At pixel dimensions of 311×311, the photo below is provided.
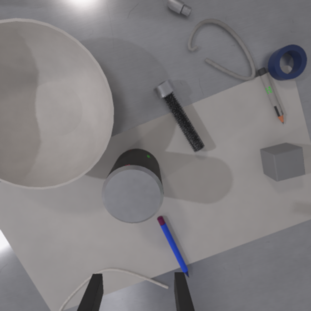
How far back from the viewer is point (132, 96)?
351mm

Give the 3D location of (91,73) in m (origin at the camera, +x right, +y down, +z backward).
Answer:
(-0.086, -0.111, -0.307)

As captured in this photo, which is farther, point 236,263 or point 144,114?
point 236,263

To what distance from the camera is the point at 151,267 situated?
417 mm

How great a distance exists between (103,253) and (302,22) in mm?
486

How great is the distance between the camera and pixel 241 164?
37.9cm

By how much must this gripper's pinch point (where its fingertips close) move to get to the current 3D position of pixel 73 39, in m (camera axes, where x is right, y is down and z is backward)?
(-0.080, -0.218, -0.097)

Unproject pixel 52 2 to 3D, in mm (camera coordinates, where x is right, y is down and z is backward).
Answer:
(-145, -214, -320)

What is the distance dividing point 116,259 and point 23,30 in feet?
1.230

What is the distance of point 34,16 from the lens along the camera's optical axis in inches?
12.72

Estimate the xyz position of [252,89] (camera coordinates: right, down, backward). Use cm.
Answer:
(15.1, -10.3, -35.3)

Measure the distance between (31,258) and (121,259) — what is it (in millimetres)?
160

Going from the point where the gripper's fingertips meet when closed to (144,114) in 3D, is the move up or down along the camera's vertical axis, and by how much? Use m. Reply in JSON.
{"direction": "up", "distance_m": 0.153}

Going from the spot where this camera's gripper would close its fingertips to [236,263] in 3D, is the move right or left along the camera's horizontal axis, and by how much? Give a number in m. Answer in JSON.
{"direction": "right", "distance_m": 0.161}

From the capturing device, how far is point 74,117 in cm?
35.0

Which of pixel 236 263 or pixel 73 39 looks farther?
pixel 236 263

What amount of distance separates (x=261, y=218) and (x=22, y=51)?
450 millimetres

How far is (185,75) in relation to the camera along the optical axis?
1.138 feet

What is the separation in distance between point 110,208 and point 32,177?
12.6 centimetres

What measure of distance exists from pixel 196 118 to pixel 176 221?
180 mm

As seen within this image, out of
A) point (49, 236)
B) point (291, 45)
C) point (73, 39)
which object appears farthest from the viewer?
point (49, 236)

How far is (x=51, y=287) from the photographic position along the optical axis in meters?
0.420

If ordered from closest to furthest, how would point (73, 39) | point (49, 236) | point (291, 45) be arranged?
point (73, 39)
point (291, 45)
point (49, 236)

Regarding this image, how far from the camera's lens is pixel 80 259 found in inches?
16.09

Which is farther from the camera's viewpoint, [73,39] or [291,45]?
[291,45]

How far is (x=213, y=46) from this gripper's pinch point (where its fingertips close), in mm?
324

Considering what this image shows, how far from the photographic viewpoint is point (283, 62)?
0.347 meters
